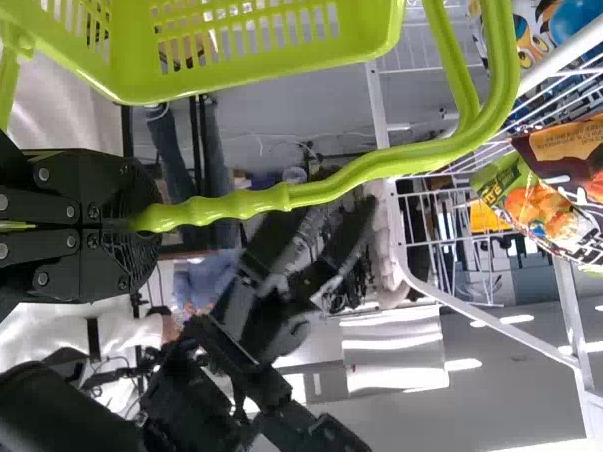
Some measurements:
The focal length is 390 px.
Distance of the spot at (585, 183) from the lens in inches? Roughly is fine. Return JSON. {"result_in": 14}
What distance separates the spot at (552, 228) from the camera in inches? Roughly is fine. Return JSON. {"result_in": 20}
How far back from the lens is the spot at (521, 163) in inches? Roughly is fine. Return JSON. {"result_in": 19}
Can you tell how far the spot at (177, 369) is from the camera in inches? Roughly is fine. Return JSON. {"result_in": 13}
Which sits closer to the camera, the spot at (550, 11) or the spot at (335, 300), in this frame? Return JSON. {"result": "spot at (550, 11)"}
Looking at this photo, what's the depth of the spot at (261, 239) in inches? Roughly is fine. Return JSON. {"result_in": 10}
